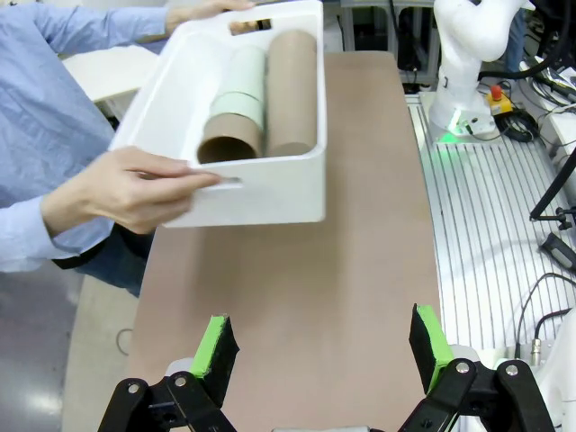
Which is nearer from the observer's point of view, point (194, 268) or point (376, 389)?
point (376, 389)

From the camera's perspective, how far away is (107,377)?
4.734 feet

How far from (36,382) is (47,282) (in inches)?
27.87

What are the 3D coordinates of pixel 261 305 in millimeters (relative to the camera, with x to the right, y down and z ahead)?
(-51, 155, 594)

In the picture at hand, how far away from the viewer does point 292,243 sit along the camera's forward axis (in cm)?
64.8

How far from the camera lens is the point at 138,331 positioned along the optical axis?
1.969 ft

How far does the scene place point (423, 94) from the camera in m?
1.00

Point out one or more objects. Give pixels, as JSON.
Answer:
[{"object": "tan cup", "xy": [229, 145]}, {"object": "basket", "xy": [262, 184]}]

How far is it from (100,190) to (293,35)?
38.7 cm

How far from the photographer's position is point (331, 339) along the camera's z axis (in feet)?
1.78

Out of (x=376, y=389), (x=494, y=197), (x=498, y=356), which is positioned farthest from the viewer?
(x=494, y=197)

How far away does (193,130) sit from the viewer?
504 millimetres

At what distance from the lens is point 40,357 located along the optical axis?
5.029ft

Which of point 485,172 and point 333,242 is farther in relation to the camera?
point 485,172

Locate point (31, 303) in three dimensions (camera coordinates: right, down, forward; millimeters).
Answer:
(-1797, 572, 1734)

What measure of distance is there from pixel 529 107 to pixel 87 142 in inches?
52.33

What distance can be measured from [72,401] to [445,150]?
2.17 m

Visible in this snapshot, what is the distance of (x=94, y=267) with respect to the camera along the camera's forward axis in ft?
2.51
